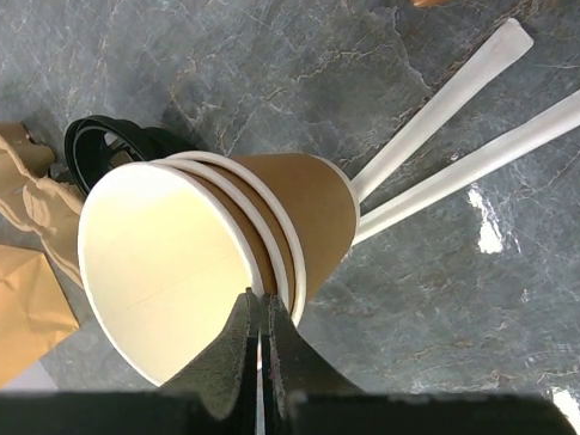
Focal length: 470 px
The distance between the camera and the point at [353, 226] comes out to 237 millimetres.
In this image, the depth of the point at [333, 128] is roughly 258 millimetres.
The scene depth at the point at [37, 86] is 398 millimetres.
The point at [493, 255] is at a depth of 238 millimetres.
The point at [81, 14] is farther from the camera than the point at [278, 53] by 72 millimetres.
